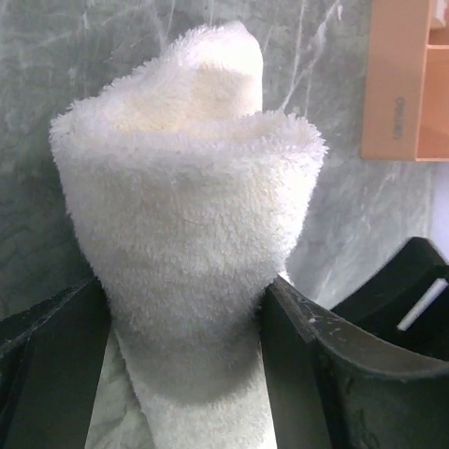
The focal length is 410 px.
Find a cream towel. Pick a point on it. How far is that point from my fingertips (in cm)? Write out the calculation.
Where the fingertips would meet: at (183, 274), depth ≈ 14.9 cm
Cream towel: at (188, 168), depth ≈ 10.0 cm
Ahead = object depth - fingertip depth = 10.0 - 14.9 = -4.9 cm
Right of the fingertips ≈ 0.3 cm
Down from the fingertips ≈ -3.2 cm
Total distance = √(ahead² + right² + down²) = √((-4.9)² + 0.3² + (-3.2)²) = 5.9 cm
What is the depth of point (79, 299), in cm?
10.9
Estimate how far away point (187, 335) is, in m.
0.133
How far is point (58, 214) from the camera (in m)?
0.135
